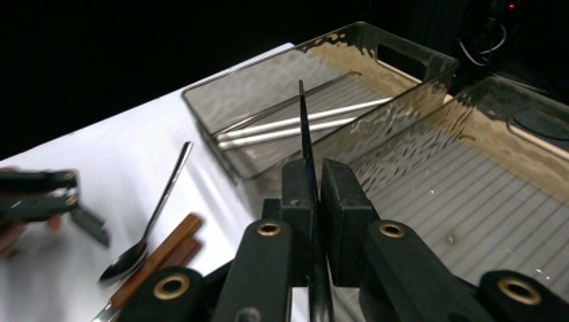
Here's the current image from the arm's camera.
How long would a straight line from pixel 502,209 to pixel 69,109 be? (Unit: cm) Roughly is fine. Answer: 70 centimeters.
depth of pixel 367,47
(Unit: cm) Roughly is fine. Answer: 40 centimeters.
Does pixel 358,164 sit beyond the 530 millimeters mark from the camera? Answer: No.
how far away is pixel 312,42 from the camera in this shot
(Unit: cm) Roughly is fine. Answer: 37 centimeters.
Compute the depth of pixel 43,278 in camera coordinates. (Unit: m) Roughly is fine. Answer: 0.27 meters.
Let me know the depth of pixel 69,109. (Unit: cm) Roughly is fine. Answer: 56 centimeters.
